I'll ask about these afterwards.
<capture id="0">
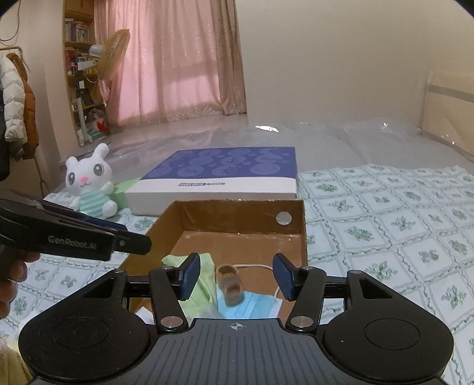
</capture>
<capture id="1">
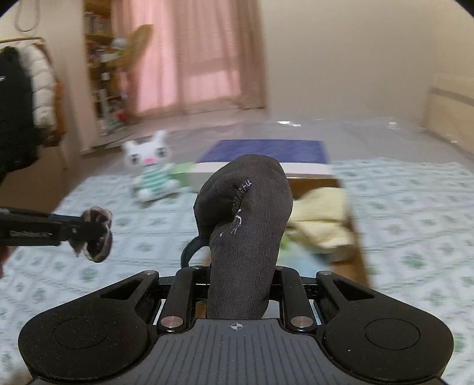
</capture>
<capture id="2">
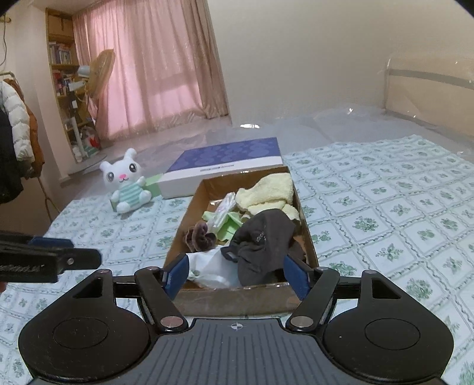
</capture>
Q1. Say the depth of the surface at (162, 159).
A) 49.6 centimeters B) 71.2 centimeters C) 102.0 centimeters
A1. C

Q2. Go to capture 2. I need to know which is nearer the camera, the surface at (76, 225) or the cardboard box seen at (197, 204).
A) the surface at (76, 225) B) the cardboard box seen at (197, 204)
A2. B

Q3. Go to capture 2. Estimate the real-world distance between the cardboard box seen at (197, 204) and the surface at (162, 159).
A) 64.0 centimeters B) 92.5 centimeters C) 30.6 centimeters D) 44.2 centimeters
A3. A

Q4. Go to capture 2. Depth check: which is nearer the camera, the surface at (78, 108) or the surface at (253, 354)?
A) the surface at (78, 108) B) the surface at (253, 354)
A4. B

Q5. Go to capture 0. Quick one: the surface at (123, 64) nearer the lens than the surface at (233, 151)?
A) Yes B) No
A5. B

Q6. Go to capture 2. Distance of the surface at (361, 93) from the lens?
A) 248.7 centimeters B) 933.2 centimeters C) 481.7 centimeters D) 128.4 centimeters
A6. D

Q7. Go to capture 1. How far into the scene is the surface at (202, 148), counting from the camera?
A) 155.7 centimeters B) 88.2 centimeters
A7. B

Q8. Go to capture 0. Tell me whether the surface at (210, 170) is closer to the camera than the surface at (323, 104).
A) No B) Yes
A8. B

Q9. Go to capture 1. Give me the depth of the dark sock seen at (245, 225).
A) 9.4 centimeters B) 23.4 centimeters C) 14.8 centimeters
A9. A

